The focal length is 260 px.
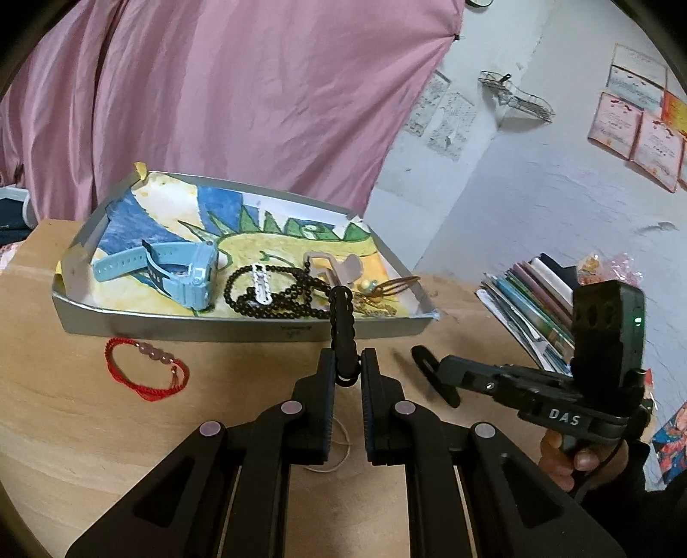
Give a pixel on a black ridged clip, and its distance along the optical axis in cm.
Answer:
(343, 317), 14.3 cm

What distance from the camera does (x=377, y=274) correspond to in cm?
34.7

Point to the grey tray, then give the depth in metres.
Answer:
[214, 329], 0.157 metres

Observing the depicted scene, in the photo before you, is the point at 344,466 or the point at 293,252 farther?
the point at 293,252

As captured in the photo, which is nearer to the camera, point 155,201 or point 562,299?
point 155,201

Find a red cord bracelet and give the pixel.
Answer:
(147,369)

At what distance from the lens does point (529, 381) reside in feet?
0.43

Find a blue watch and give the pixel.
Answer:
[185, 268]

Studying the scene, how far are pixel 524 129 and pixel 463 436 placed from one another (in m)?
1.26

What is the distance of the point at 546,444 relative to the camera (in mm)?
143

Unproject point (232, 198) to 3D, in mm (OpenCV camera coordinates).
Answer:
(-155, -124, 324)

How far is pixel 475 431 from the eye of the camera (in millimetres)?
64

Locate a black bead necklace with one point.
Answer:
(279, 298)

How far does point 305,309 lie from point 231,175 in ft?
2.13

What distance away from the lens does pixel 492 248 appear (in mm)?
983

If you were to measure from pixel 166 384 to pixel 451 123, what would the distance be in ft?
3.73

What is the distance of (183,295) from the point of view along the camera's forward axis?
0.16 meters

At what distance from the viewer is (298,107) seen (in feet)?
1.93

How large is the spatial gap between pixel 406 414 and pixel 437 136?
1068 mm

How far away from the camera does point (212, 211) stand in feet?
0.99

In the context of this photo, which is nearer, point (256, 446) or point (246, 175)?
point (256, 446)

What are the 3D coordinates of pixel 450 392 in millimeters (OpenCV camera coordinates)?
(99, 97, 220)
